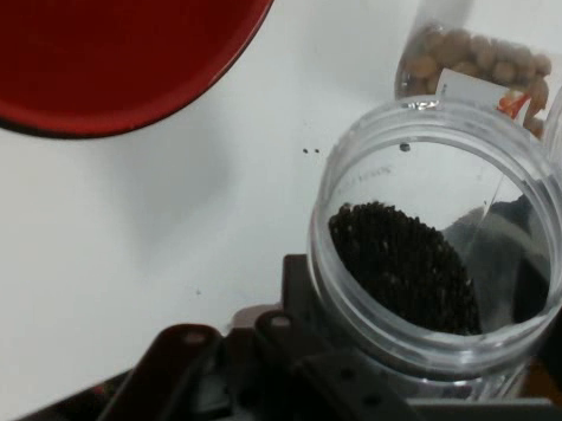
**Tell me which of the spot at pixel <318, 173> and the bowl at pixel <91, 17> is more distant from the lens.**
The more distant is the spot at pixel <318, 173>.

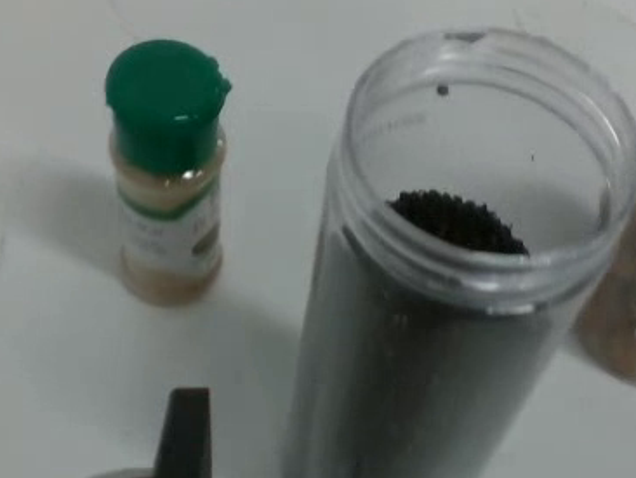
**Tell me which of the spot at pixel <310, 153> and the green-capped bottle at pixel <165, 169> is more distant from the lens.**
The more distant is the spot at pixel <310, 153>.

